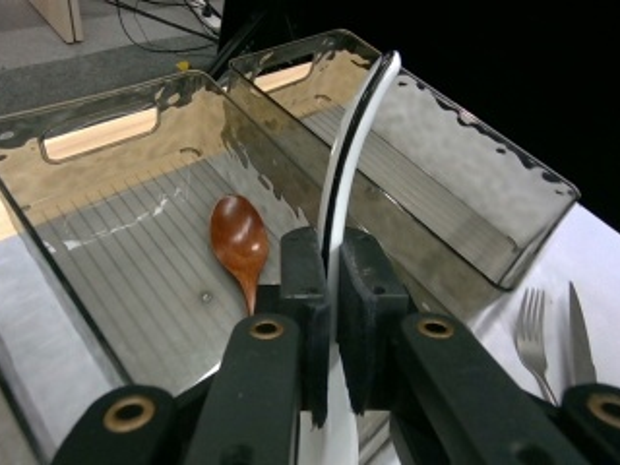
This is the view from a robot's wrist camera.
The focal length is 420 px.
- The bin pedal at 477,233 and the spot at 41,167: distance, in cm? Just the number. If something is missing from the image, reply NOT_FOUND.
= NOT_FOUND
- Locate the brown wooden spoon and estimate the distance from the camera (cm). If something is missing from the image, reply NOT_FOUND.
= 239,237, 28.8 centimeters
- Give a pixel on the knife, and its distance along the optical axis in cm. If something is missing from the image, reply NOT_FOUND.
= 580,336, 33.5 centimeters
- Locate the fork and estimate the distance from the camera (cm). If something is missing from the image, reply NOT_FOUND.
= 533,328, 33.9 centimeters
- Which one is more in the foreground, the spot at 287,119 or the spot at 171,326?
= spot at 171,326
